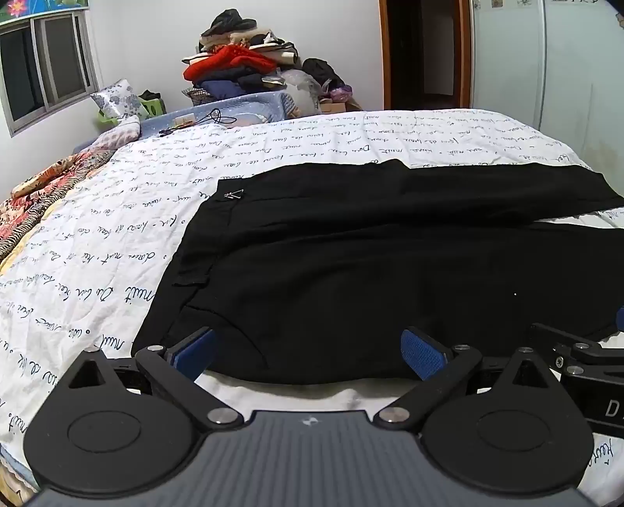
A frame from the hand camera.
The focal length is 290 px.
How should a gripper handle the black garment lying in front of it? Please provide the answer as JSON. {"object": "black garment", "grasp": "pinch the fabric gently at an edge", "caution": "lift slowly and avoid catching the cloth beneath"}
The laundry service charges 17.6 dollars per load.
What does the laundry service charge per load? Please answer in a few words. 17.6 dollars per load
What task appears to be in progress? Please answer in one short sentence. A gripper appears to be folding a garment on a bed.
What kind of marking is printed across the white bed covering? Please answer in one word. Writing
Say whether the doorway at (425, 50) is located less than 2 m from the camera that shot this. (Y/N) N
